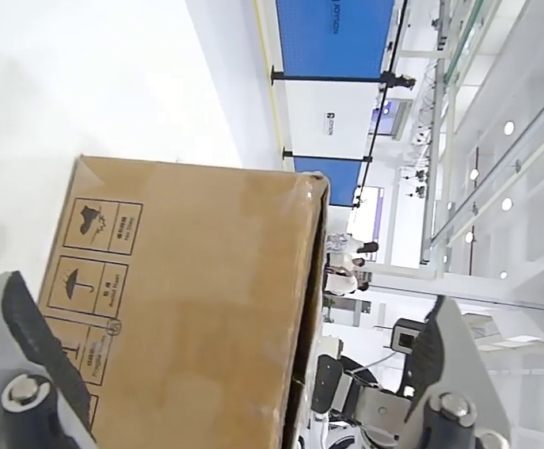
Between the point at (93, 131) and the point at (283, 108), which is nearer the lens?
the point at (93, 131)

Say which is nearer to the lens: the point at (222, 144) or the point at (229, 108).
the point at (222, 144)

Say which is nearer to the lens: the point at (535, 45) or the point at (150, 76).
the point at (150, 76)

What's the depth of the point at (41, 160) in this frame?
21.5 cm

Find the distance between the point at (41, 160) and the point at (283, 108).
437.0 cm

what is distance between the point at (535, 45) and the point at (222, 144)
714.9 cm

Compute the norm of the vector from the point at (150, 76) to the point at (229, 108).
256.6 cm

